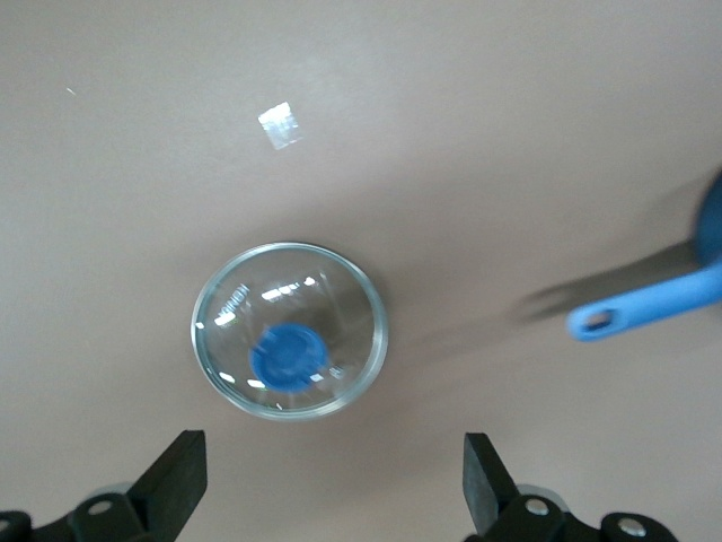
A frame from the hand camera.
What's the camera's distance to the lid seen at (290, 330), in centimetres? Depth: 37.2 cm.
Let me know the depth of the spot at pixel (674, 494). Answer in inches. It's roughly 19.8 in from the lens.
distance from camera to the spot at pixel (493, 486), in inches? It's 4.5 in away.
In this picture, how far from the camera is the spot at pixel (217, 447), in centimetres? Somewhere near 43.1 cm.
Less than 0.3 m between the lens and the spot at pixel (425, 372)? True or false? False
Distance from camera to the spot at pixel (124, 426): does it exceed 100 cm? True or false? False
